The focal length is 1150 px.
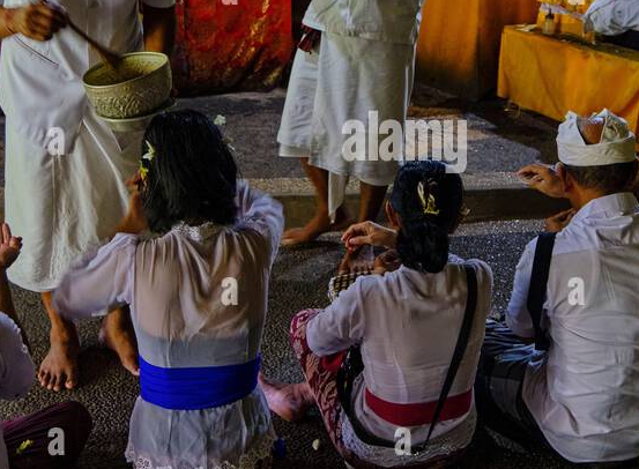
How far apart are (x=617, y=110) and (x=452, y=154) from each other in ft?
2.83

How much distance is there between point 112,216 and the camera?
137 inches

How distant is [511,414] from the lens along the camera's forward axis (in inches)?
127

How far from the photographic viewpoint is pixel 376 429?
2912 mm

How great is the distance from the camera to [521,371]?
126 inches

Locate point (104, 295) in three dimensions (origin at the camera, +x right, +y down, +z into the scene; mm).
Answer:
(-501, 141, 2737)

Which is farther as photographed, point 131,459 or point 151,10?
point 151,10

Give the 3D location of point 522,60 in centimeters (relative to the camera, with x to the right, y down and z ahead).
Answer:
(117, -100, 650)

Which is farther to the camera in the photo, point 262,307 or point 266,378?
point 266,378

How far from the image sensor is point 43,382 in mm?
3618

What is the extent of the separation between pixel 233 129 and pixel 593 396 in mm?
3467

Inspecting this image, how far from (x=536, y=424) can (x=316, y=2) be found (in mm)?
1971

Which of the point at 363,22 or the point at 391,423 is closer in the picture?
the point at 391,423

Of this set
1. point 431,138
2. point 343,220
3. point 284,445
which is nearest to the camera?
point 284,445

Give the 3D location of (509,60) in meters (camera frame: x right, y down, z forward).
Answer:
(1.11, -1.02, 6.63)

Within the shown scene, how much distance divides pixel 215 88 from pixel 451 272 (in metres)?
4.13

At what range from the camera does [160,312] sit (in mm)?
2613

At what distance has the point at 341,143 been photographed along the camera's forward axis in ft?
14.7

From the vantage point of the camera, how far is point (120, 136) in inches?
133

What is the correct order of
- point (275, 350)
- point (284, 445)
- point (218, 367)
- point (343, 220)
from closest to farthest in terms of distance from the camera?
point (218, 367), point (284, 445), point (275, 350), point (343, 220)

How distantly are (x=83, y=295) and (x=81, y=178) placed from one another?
730 millimetres

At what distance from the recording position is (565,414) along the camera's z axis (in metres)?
3.06

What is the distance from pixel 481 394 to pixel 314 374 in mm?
496
